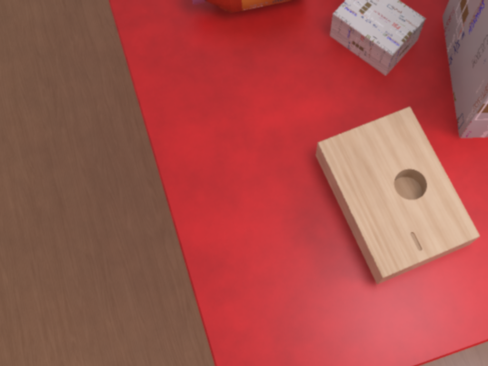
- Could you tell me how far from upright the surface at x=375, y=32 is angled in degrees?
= 90
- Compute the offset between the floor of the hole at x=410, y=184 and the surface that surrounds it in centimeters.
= 2.1
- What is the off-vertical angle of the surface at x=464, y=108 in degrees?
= 0
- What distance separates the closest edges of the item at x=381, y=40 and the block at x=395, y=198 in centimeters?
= 5.6
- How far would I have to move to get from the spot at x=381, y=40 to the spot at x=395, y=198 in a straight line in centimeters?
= 17.0
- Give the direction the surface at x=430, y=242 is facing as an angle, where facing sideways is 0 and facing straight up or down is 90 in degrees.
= 90
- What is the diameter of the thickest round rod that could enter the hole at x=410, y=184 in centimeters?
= 3.2
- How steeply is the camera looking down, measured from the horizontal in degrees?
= 69
